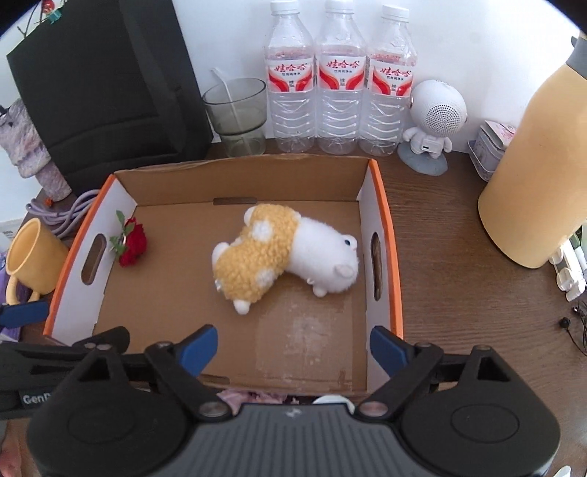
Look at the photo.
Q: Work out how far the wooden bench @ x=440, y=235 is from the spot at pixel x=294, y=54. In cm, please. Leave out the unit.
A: 27.9
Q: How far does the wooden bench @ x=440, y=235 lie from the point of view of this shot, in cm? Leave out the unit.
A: 30.0
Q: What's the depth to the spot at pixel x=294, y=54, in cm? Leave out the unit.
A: 24.7
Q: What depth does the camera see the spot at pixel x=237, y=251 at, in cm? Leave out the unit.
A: 23.6
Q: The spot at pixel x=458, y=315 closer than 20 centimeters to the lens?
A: No.
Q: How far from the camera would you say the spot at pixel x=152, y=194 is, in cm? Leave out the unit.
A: 32.6
